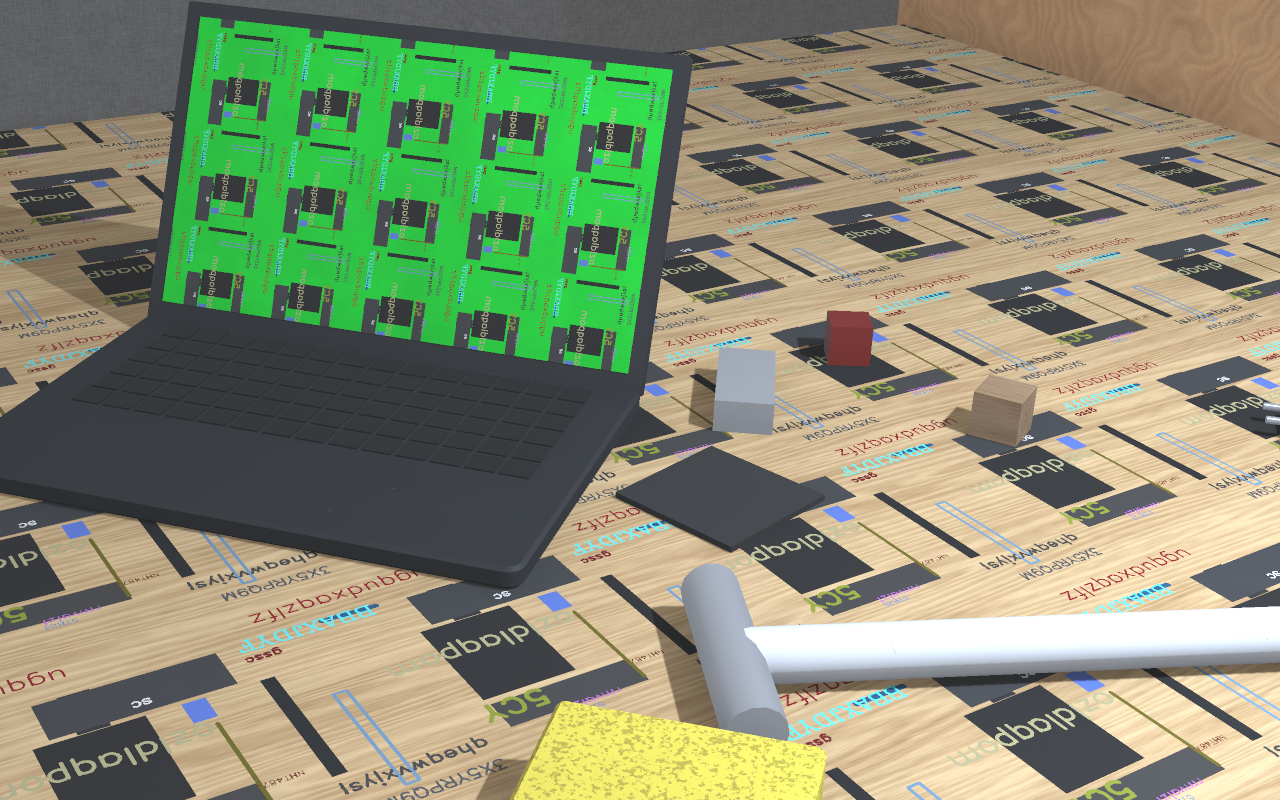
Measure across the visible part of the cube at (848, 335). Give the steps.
Physical size: about 3.3 cm
Edge pixels: (846, 365), (850, 311)
Size in pixels = sqrt((850 - 846)^2 + (365 - 311)^2) = 54 px
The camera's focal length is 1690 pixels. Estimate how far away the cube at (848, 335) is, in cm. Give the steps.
Distance = focal length * physical size / size in pixels = 1690 * 3.3 / 54 = 103.3 cm
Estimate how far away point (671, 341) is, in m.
1.06
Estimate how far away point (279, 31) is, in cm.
100.8
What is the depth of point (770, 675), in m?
0.70
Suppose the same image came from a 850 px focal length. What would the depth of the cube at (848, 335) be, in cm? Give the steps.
Distance = focal length * physical size / size in pixels = 850 * 3.3 / 54 = 51.9 cm
